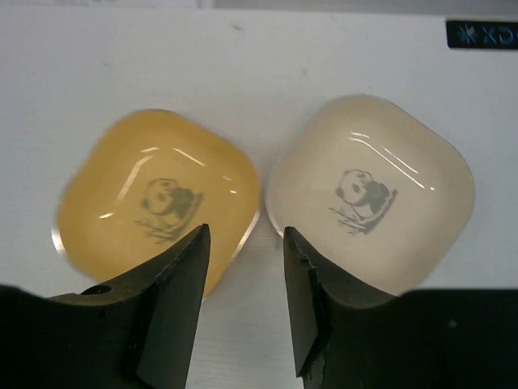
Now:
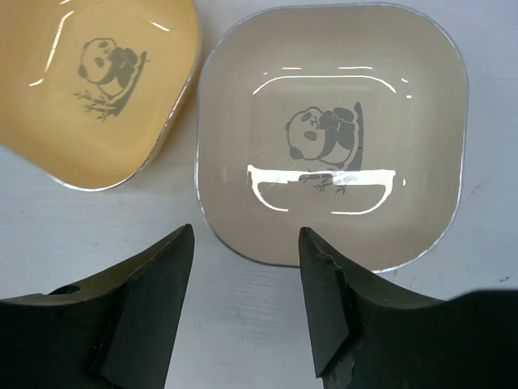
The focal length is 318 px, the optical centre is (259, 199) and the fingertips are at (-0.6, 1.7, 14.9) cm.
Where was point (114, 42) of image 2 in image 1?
[176, 183]
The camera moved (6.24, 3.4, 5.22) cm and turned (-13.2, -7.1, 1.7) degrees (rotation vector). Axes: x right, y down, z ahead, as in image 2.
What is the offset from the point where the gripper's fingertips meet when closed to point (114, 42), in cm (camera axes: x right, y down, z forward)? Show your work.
In image 1: (176, 183)
Lens distortion: small
With the camera's turn undone = (176, 183) rotated by (13.2, 7.1, -1.7) degrees = (213, 111)
Disparity in x = 213 - 114 = 99 px
Pixels from centre = 213 - 259 = -46 px
Depth = (focal length * move right - pixels from centre * move ahead) / disparity = (318 * 6.24 - (-46) * 5.22) / 99 = (1984.32 - (-240.12)) / 99 = 2224.44 / 99 = 22.5 cm
Right of the camera ≈ -10.3 cm
Down from the camera ≈ -11.2 cm
Offset = (right, down, depth) - fingertips = (-10.3, -11.2, 22.5) - (-0.6, 1.7, 14.9) = (-9.7, -12.9, 7.6) cm
If I closed now, would that point be between the fingertips? no
